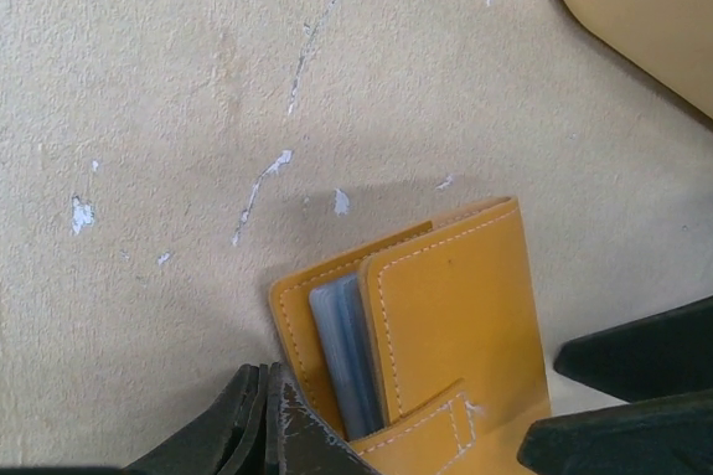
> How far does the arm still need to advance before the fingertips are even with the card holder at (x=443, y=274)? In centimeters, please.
roughly 1.3 cm
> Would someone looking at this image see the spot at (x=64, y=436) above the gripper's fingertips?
no
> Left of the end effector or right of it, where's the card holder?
right
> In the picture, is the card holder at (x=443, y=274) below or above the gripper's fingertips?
above
